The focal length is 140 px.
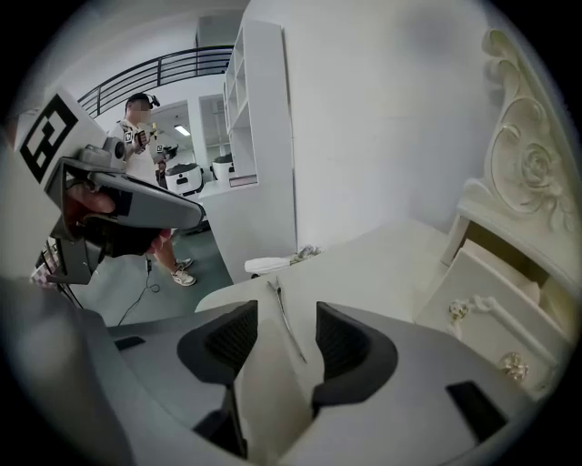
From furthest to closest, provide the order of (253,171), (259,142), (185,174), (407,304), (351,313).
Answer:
(185,174)
(253,171)
(259,142)
(407,304)
(351,313)

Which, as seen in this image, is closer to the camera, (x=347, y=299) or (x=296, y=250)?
(x=347, y=299)

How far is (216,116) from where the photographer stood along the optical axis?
2442mm

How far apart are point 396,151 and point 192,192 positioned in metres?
2.16

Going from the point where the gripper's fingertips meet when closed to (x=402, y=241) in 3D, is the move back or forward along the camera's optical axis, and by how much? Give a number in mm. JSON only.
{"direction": "forward", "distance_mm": 90}

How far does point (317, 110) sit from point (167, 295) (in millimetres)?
1673

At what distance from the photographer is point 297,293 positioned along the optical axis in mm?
136

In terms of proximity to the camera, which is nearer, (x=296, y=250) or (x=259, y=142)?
(x=259, y=142)

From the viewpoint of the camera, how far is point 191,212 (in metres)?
0.12

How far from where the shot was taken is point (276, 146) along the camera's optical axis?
0.73m

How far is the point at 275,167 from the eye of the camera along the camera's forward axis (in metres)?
0.78

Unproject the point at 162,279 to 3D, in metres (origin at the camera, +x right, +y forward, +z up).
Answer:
(-1.274, 1.073, -0.455)

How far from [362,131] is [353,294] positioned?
0.50m

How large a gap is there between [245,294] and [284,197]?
0.83m

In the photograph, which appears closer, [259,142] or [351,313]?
[351,313]

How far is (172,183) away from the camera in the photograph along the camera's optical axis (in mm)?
1425

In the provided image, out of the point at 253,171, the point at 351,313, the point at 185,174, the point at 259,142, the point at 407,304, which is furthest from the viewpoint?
the point at 185,174

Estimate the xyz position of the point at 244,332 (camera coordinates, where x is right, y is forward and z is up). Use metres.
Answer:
(-0.028, 0.076, -0.063)

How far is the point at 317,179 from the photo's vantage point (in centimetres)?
65.9

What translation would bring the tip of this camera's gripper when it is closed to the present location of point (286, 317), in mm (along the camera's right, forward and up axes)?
(6, 7, -21)

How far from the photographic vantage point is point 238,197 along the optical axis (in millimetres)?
772

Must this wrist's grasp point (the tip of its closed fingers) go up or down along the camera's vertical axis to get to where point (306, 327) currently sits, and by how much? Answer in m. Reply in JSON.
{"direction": "down", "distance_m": 0.025}

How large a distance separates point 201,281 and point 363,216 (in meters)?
1.30

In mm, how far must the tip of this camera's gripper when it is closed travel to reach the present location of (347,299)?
69

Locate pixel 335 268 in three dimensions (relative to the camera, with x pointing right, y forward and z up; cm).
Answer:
(5.9, 16.2, -4.2)

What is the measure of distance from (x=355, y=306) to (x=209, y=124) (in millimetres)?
4144

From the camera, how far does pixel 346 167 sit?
18.69 inches
